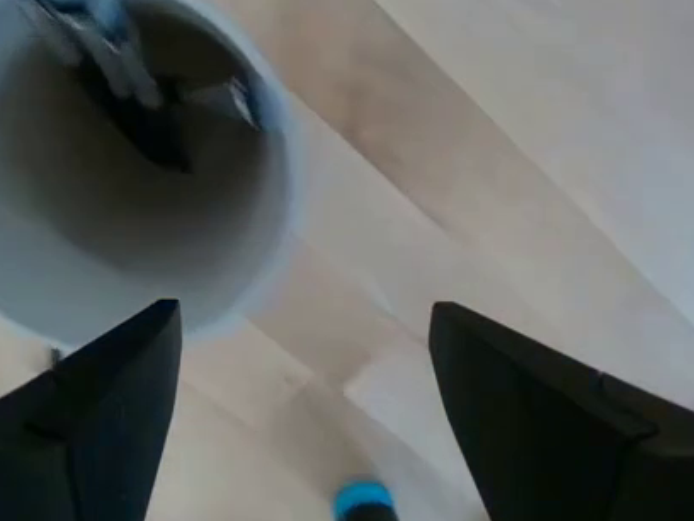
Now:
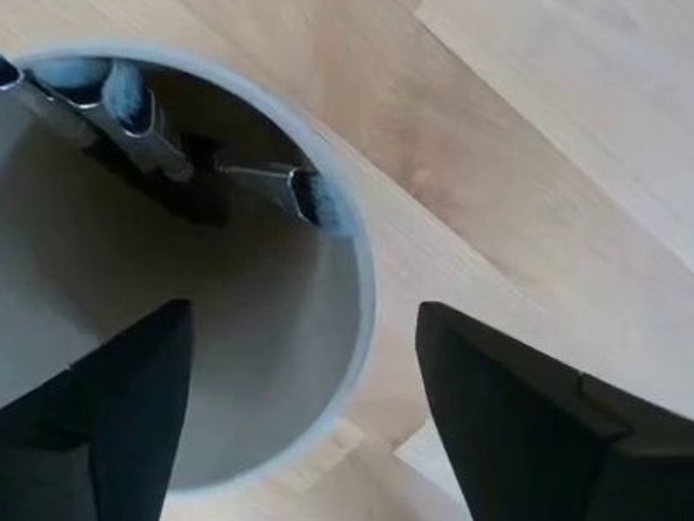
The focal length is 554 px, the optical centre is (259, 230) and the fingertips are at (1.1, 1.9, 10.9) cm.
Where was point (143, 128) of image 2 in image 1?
[123, 42]
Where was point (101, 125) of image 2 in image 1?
[87, 44]
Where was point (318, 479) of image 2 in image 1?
[268, 414]
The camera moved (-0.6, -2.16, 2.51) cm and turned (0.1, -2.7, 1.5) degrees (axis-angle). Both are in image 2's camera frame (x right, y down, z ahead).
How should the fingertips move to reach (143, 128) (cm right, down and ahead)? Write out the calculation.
Match in image 1: (123, 42)
Lens distortion: small
With the camera's turn undone = (123, 42) rotated by (-0.1, 2.7, -1.5) degrees = (146, 48)
Shift in y = 48 - 128 = -80 px
Pixels from centre = 48 - 230 = -182 px
Depth = (focal length * move down - pixels from centre * move ahead) / shift = (554 * (-2.16) - (-182) * 2.51) / (-80) = (-1196.64 - (-456.82)) / (-80) = -739.82 / (-80) = 9.2 cm
Right of the camera = (x - centre x) * depth / focal length = (143 - 259) * 9.2 / 554 = -1.9 cm
Down from the camera = (y - centre y) * depth / focal length = (128 - 230) * 9.2 / 554 = -1.7 cm
From the fingertips = (right, down, depth) - fingertips = (-1.9, -1.7, 9.2) - (1.1, 1.9, 10.9) = (-3.0, -3.6, -1.7) cm
Would the fingertips close on that exact spot? no
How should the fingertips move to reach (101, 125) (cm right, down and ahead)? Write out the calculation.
Match in image 1: (87, 44)
Lens distortion: small
With the camera's turn undone = (87, 44) rotated by (-0.1, 2.7, -1.5) degrees = (111, 52)
Shift in y = 52 - 125 = -73 px
Pixels from centre = 52 - 230 = -178 px
Depth = (focal length * move down - pixels from centre * move ahead) / shift = (554 * (-2.16) - (-178) * 2.51) / (-73) = (-1196.64 - (-446.78)) / (-73) = -749.86 / (-73) = 10.3 cm
Right of the camera = (x - centre x) * depth / focal length = (101 - 259) * 10.3 / 554 = -2.9 cm
Down from the camera = (y - centre y) * depth / focal length = (125 - 230) * 10.3 / 554 = -2.0 cm
From the fingertips = (right, down, depth) - fingertips = (-2.9, -2.0, 10.3) - (1.1, 1.9, 10.9) = (-4.0, -3.9, -0.6) cm
Would the fingertips close on that exact spot? no
